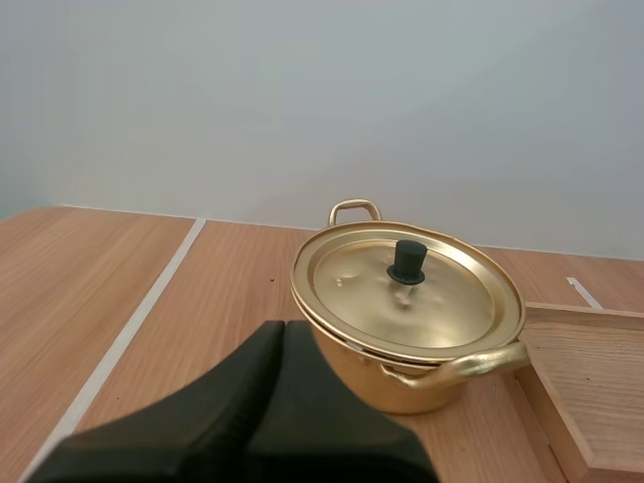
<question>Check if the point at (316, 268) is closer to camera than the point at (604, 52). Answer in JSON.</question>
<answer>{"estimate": true}</answer>
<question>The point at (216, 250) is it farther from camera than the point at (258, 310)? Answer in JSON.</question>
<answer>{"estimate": true}</answer>
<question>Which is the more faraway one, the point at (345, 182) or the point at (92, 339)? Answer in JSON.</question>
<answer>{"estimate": "point at (345, 182)"}</answer>
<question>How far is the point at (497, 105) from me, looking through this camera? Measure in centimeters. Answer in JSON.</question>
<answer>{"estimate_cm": 42.0}</answer>
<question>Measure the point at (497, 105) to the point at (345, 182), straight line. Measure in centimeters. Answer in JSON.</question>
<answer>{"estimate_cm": 18.6}</answer>
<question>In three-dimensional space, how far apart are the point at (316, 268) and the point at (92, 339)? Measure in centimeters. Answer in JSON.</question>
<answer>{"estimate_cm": 18.7}</answer>
